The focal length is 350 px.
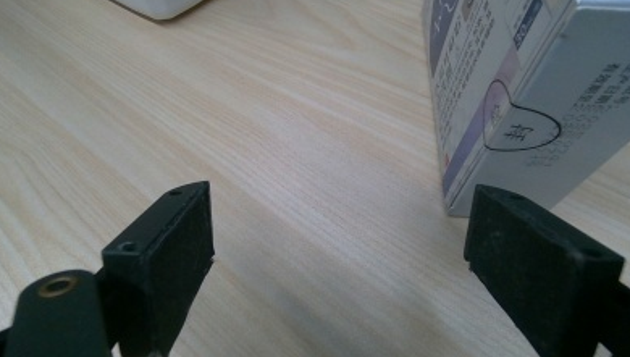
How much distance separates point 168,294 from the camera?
0.069 m

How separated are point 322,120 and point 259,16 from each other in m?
0.093

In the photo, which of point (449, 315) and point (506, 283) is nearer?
point (506, 283)

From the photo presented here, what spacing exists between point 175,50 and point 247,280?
0.144m

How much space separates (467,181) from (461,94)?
0.033 m

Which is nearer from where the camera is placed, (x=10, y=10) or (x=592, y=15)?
(x=592, y=15)

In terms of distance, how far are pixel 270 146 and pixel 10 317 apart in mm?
116

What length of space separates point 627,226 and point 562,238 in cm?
9.9

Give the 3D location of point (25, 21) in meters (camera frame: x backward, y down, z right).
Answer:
(-0.222, -0.103, -0.190)

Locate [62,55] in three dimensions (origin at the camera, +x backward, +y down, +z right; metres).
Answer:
(-0.201, -0.073, -0.150)

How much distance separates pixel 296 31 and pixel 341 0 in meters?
0.041

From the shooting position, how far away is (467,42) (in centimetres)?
12.2

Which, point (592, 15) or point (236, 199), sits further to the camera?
point (236, 199)

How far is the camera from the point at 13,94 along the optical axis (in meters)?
0.185

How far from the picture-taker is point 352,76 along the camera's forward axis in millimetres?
182

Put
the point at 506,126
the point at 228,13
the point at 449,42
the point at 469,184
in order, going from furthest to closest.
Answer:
the point at 228,13 → the point at 449,42 → the point at 469,184 → the point at 506,126

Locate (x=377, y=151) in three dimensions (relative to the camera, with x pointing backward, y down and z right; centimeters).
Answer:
(-15.6, -1.2, 2.7)

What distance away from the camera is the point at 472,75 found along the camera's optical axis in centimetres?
11.5

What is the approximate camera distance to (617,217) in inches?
5.35

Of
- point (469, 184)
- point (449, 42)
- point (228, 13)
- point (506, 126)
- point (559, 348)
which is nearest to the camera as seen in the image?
point (559, 348)

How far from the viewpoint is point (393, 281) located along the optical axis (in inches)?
4.94

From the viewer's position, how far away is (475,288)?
12.3 centimetres

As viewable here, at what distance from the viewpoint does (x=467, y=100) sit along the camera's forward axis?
4.71 inches
